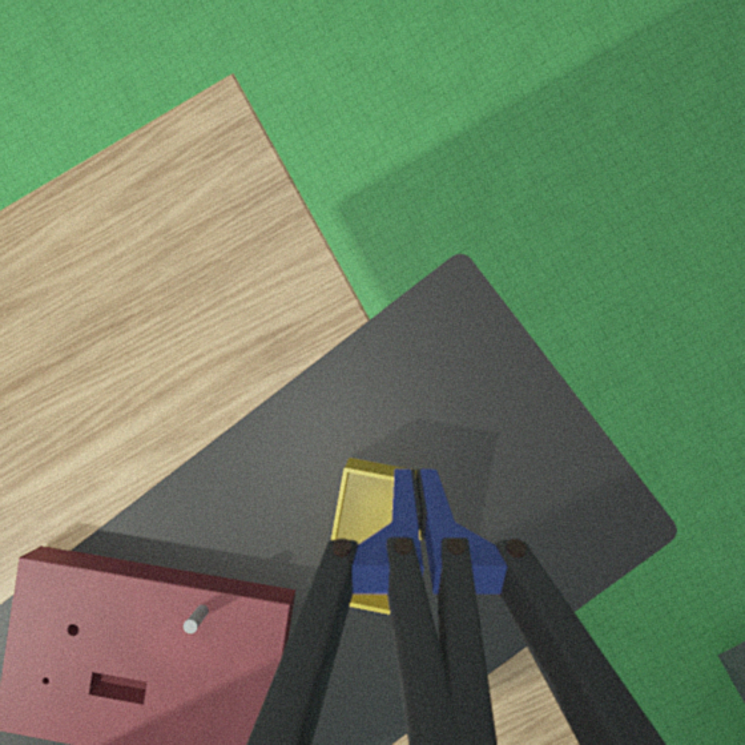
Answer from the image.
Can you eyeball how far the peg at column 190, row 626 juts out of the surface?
0.017 m
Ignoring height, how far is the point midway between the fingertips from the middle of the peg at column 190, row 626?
0.173 m
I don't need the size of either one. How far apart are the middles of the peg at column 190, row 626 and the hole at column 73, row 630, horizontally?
0.086 m
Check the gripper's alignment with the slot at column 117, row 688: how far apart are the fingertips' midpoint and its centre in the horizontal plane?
0.249 m
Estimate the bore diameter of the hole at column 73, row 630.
0.008 m
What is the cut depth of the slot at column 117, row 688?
0.012 m
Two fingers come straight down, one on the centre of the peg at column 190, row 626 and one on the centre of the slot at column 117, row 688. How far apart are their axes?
0.076 m
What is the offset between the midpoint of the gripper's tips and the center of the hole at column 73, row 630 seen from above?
0.250 m
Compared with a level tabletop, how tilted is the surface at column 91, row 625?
0°
